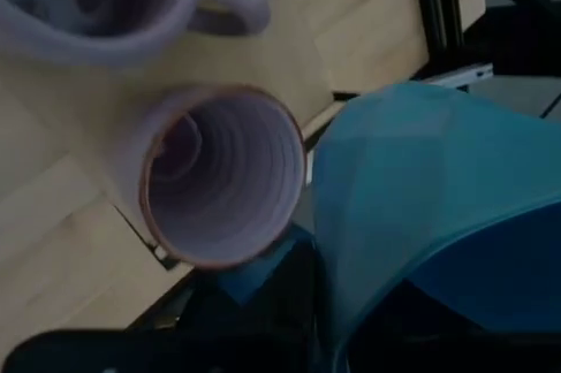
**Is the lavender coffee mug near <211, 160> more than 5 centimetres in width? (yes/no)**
yes

